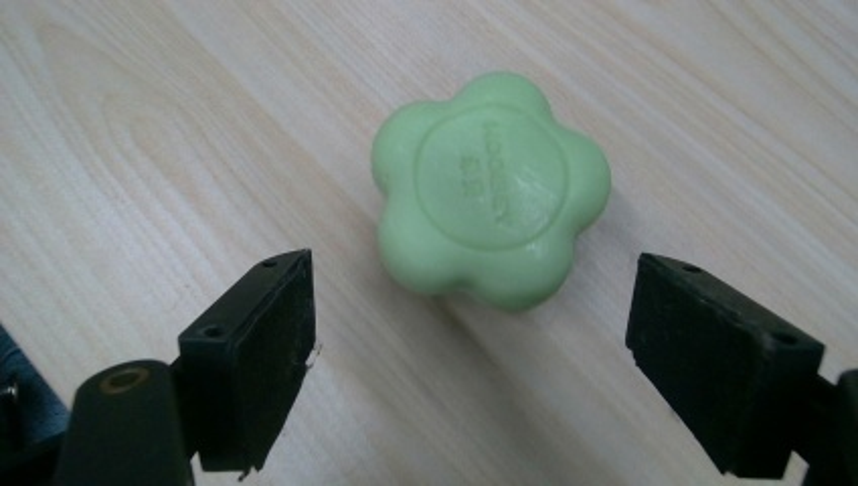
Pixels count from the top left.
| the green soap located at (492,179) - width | 6 cm |
